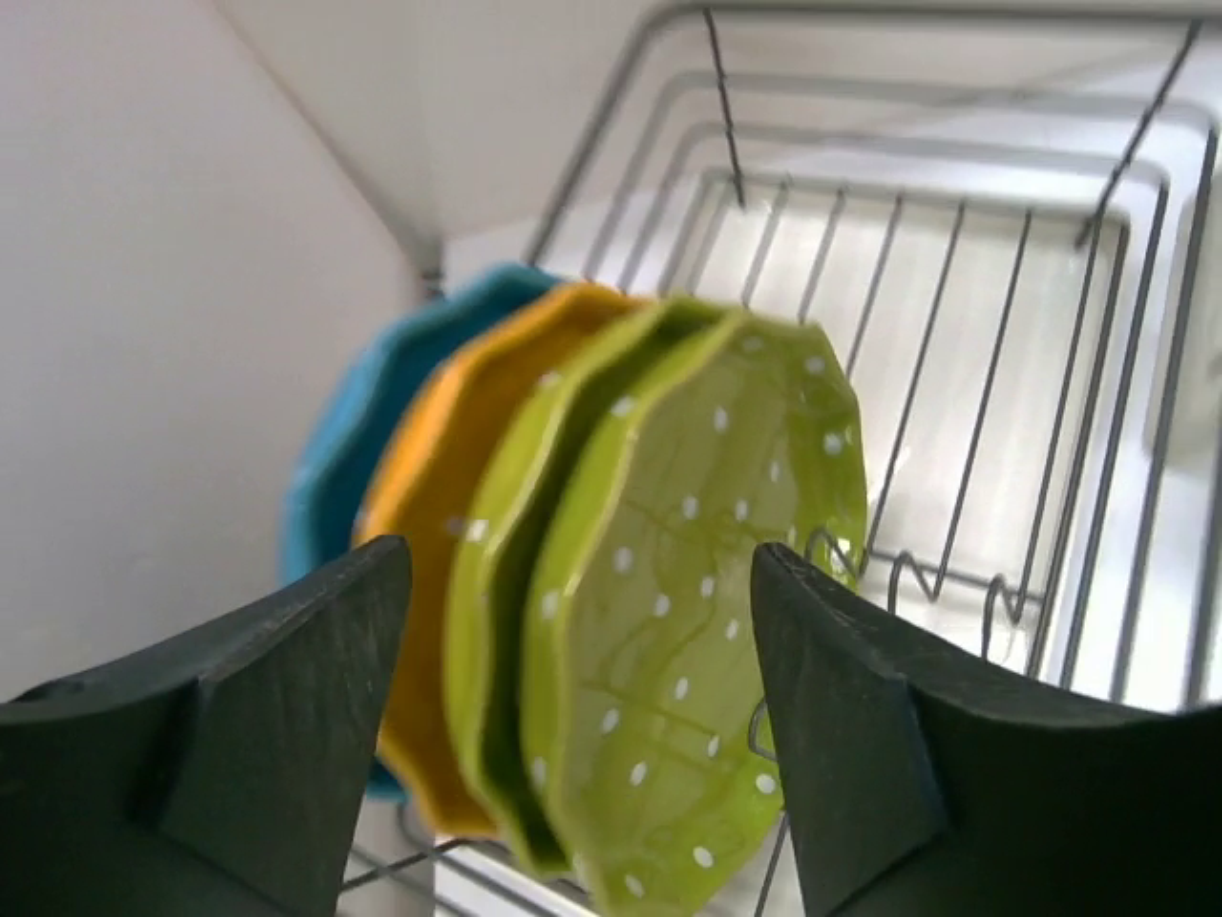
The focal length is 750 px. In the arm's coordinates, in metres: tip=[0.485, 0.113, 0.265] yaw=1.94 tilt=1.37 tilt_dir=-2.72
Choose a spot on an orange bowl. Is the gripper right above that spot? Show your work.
Orange bowl: pixel (443, 497)
Going straight down, the gripper lands at: (666, 660)
Offset right in the image ≈ -0.046 m
Offset up in the image ≈ 0.032 m
Image right, in the arm's axes = (cos(yaw), sin(yaw)) = (cos(1.94), sin(1.94)) = (-0.361, 0.933)
Image up, in the arm's axes = (-sin(yaw), cos(yaw)) = (-0.933, -0.361)
Move = offset right × image right + offset up × image up = -0.046 × (-0.361, 0.933) + 0.032 × (-0.933, -0.361) = (-0.013, -0.054) m
Target = tip + move = (0.485, 0.113) + (-0.013, -0.054) = (0.472, 0.059) m
Distance to move = √((-0.013)² + (-0.054)²) = 0.056 m
Lined up (within 0.02 m)? 0.056 ≥ 0.02, so no
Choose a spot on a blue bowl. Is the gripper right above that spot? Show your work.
Blue bowl: pixel (344, 459)
Going straight down, the gripper lands at: (666, 660)
Offset right in the image ≈ -0.073 m
Offset up in the image ≈ 0.042 m
Image right, in the arm's axes = (cos(yaw), sin(yaw)) = (cos(1.94), sin(1.94)) = (-0.361, 0.933)
Image up, in the arm's axes = (-sin(yaw), cos(yaw)) = (-0.933, -0.361)
Move = offset right × image right + offset up × image up = -0.073 × (-0.361, 0.933) + 0.042 × (-0.933, -0.361) = (-0.013, -0.083) m
Target = tip + move = (0.485, 0.113) + (-0.013, -0.083) = (0.472, 0.030) m
Distance to move = √((-0.013)² + (-0.083)²) = 0.084 m
Lined up (within 0.02 m)? 0.084 ≥ 0.02, so no
